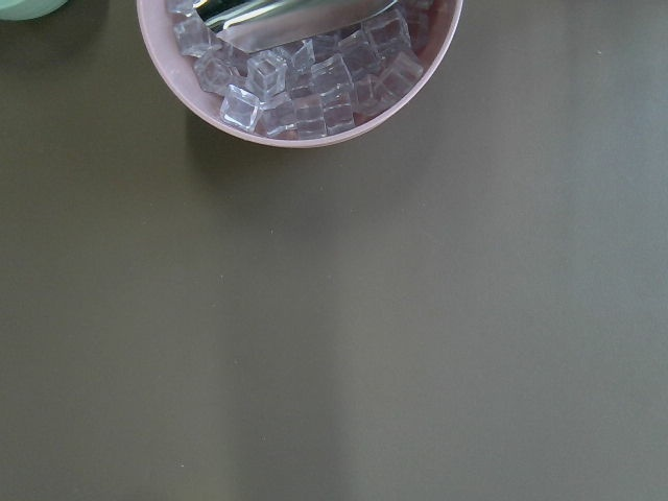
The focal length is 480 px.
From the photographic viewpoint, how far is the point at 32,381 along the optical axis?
1.308ft

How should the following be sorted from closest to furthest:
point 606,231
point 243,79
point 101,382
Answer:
1. point 243,79
2. point 606,231
3. point 101,382

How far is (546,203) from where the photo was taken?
1.202ft

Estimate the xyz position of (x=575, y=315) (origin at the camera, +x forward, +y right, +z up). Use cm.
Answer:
(36.4, 18.1, -5.0)

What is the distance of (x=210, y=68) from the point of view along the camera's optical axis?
332mm

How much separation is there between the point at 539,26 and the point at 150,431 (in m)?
0.441

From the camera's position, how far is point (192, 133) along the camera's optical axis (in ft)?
1.280

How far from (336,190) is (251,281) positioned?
0.099 metres

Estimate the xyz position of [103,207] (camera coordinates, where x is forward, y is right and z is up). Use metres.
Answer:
(0.395, -0.190, 0.034)

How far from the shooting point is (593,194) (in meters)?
0.363

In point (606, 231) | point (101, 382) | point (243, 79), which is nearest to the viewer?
point (243, 79)

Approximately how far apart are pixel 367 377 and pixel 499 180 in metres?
0.183

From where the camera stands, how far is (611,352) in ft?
1.185

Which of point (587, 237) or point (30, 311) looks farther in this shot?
point (30, 311)

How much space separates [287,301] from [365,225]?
0.281 ft

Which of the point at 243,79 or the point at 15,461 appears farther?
the point at 15,461

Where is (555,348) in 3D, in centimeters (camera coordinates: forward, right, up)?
(36.5, 16.7, -7.5)

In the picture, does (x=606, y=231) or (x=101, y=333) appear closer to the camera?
(x=606, y=231)

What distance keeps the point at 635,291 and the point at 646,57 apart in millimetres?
176

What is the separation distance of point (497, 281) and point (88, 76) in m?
0.369

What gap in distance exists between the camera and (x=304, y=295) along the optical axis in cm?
38.1

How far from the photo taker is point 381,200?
1.236ft

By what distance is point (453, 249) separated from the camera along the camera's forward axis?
37.2cm
